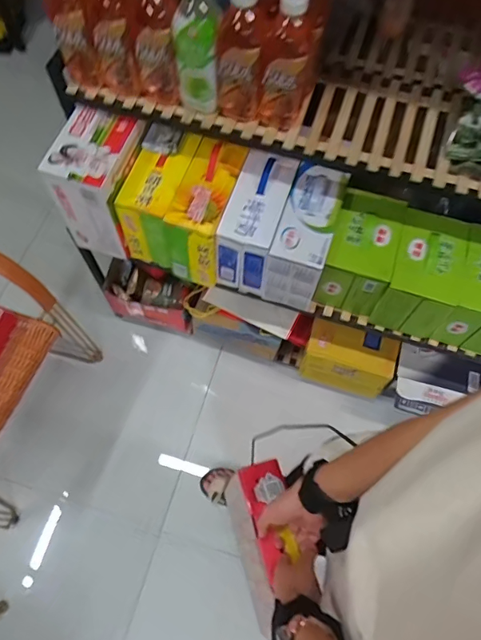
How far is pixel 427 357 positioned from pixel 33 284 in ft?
3.343

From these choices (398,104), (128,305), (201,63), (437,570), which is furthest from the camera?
(128,305)

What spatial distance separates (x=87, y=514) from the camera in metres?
1.431

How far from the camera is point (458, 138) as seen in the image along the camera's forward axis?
850mm

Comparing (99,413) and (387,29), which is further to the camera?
(99,413)

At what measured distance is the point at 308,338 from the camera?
1267 millimetres

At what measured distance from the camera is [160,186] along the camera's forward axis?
93.7 centimetres

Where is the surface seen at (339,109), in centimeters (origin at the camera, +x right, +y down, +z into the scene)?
(20.5, -43.8, 93.5)

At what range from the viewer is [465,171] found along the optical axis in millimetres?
813

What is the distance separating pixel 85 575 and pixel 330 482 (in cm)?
118.6

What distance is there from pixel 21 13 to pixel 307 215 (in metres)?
1.731

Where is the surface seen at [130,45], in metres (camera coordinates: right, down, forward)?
(-0.190, -0.477, 0.778)

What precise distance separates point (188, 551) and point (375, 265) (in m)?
0.955

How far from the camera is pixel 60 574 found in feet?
4.367

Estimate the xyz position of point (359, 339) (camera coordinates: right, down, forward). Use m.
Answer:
(0.326, 0.054, 1.234)

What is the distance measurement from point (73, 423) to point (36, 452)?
0.480 feet

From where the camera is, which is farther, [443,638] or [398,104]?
[398,104]

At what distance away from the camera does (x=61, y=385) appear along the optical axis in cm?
148.3

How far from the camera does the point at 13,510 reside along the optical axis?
4.148ft

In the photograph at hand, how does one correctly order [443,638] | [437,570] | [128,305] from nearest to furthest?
[443,638]
[437,570]
[128,305]

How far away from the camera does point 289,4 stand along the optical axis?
0.649 meters

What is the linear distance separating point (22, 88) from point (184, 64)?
1.626m

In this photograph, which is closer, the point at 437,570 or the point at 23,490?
the point at 437,570
